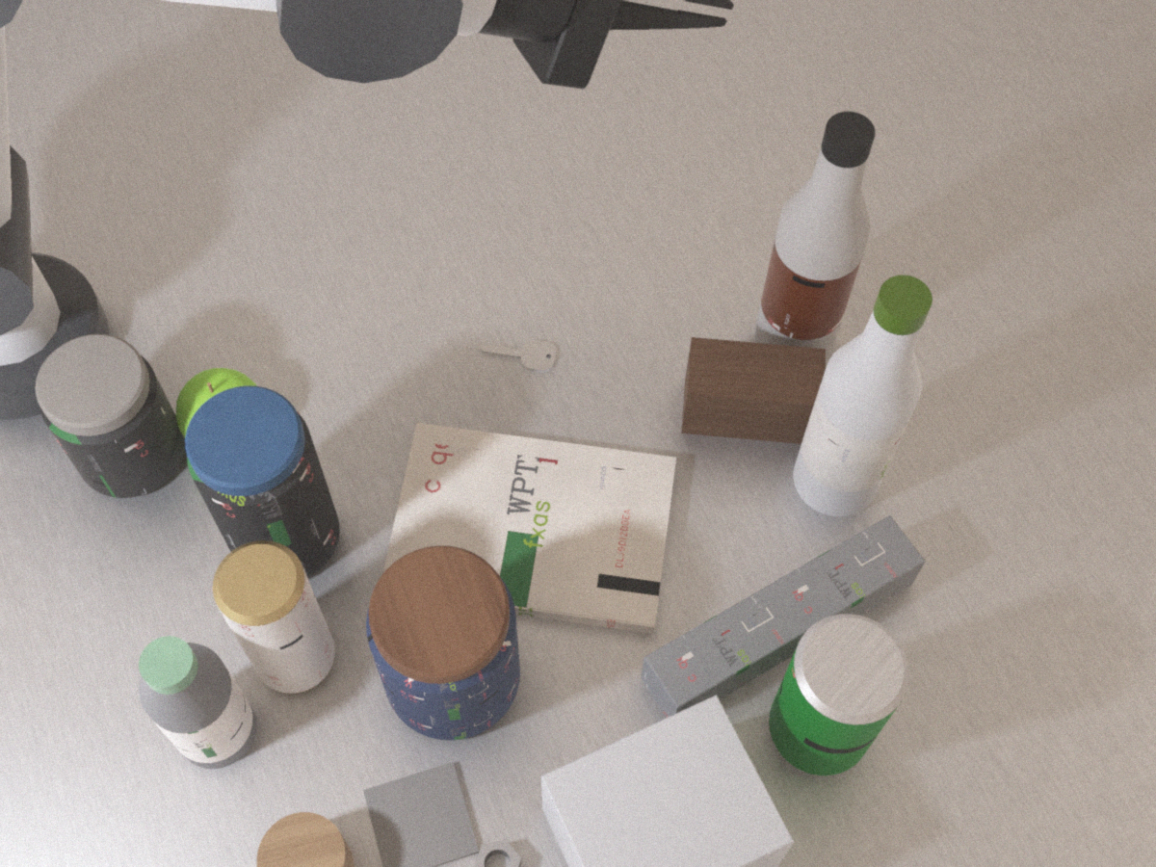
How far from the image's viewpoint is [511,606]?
0.844m

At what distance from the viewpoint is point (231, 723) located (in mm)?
860

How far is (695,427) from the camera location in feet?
3.311

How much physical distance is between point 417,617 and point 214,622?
198 mm

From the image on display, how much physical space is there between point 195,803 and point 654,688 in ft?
0.979

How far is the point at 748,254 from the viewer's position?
1093 millimetres

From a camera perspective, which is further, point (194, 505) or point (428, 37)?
point (194, 505)

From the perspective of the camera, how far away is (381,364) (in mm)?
1044

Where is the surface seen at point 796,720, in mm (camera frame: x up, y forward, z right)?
(-170, 842, 129)

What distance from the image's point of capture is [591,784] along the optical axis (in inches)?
32.16

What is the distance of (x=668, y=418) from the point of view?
1.025 metres

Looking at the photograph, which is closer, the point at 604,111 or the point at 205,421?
the point at 205,421

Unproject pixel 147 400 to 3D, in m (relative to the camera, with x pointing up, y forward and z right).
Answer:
(0.022, 0.926, -0.280)

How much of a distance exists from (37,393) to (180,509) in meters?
0.131

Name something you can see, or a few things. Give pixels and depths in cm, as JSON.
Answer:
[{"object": "tile", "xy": [421, 819], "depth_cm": 88.5}, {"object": "can", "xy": [275, 616], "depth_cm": 81.1}]

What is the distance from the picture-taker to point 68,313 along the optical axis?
102.0 centimetres

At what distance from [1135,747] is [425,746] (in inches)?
17.99

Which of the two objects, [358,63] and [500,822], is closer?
[358,63]
